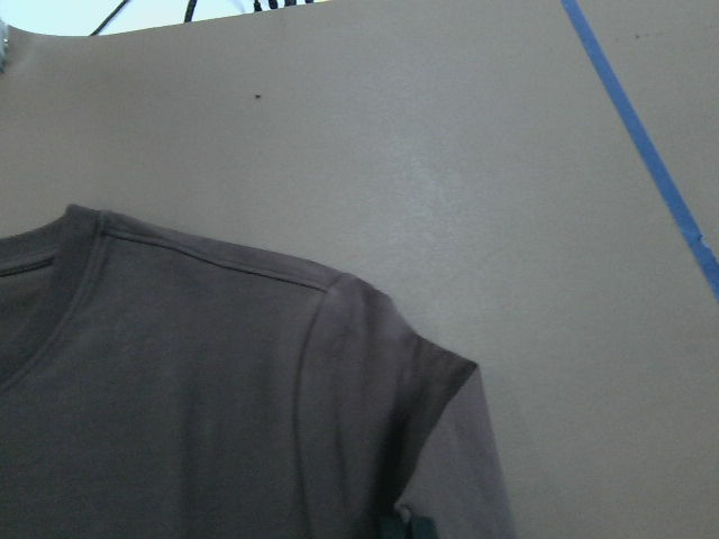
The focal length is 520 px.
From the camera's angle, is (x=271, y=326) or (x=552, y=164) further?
(x=552, y=164)

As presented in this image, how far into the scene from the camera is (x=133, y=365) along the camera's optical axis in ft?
0.814

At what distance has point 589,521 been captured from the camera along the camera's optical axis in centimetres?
21.2

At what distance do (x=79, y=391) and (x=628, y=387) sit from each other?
0.833 feet

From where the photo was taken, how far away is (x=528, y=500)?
21.6 cm

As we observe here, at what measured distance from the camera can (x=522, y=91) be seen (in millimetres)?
319

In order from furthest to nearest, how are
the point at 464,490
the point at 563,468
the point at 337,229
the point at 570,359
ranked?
the point at 337,229, the point at 570,359, the point at 563,468, the point at 464,490

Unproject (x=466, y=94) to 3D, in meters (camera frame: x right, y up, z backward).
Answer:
(0.065, 0.106, -0.320)

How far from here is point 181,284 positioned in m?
0.266

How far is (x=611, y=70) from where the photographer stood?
0.325 metres

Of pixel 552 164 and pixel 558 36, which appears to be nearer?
pixel 552 164

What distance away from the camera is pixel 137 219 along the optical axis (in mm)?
286

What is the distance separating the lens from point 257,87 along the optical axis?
1.076 feet

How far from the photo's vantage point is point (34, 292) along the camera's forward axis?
10.57 inches

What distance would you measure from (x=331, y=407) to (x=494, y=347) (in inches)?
3.21

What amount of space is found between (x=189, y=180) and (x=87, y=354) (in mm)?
108

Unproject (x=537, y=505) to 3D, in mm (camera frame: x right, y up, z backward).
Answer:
(73, -99, -215)

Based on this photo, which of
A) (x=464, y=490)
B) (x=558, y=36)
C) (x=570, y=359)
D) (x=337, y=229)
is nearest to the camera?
(x=464, y=490)

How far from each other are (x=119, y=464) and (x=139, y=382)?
1.44 inches

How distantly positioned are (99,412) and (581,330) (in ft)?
0.751

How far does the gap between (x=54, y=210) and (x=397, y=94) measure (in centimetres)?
21.0

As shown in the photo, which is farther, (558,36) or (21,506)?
(558,36)

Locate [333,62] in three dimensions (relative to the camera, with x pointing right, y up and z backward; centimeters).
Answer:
(-1.8, 13.3, -33.6)
